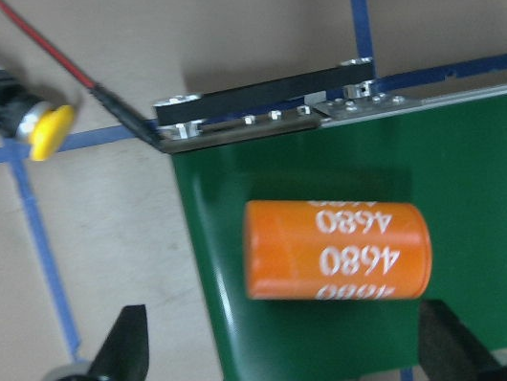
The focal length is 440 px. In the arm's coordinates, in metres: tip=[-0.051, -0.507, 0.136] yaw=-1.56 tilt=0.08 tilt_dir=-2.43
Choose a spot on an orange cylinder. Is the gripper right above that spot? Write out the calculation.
Orange cylinder: pixel (309, 249)
Where the gripper would land: (268, 265)
Gap right in the picture ≈ 0.019 m
Gap up in the picture ≈ 0.007 m
Picture right, in the arm's axes = (cos(yaw), sin(yaw)) = (cos(-1.56), sin(-1.56)) = (0.011, -1.000)
Picture up, in the arm's axes = (-sin(yaw), cos(yaw)) = (1.000, 0.011)
Move = gap right * picture right + gap up * picture up = 0.019 * (0.011, -1.000) + 0.007 * (1.000, 0.011) = (0.007, -0.019) m
Target = tip + move = (-0.051, -0.507) + (0.007, -0.019) = (-0.044, -0.526) m
Distance to move = sqrt(0.007^2 + (-0.019)^2) = 0.02025 m
Lined up (within 0.02 m)? 0.02025 >= 0.02, so no
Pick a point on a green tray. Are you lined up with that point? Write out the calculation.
Green tray: pixel (466, 161)
Where the gripper would land: (268, 265)
Gap right in the picture ≈ 0.106 m
Gap up in the picture ≈ 0.039 m
Picture right, in the arm's axes = (cos(yaw), sin(yaw)) = (cos(-1.56), sin(-1.56)) = (0.011, -1.000)
Picture up, in the arm's axes = (-sin(yaw), cos(yaw)) = (1.000, 0.011)
Move = gap right * picture right + gap up * picture up = 0.106 * (0.011, -1.000) + 0.039 * (1.000, 0.011) = (0.040, -0.106) m
Target = tip + move = (-0.051, -0.507) + (0.040, -0.106) = (-0.011, -0.613) m
Distance to move = sqrt(0.040^2 + (-0.106)^2) = 0.113 m
Lined up (within 0.02 m)? 0.113 >= 0.02, so no
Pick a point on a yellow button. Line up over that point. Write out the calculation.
Yellow button: pixel (54, 126)
Where the gripper would land: (268, 265)
Gap right in the picture ≈ -0.116 m
Gap up in the picture ≈ 0.058 m
Picture right, in the arm's axes = (cos(yaw), sin(yaw)) = (cos(-1.56), sin(-1.56)) = (0.011, -1.000)
Picture up, in the arm's axes = (-sin(yaw), cos(yaw)) = (1.000, 0.011)
Move = gap right * picture right + gap up * picture up = -0.116 * (0.011, -1.000) + 0.058 * (1.000, 0.011) = (0.057, 0.117) m
Target = tip + move = (-0.051, -0.507) + (0.057, 0.117) = (0.006, -0.390) m
Distance to move = sqrt(0.057^2 + 0.117^2) = 0.130 m
Lined up to begin with (within 0.02 m)? 0.130 >= 0.02, so no
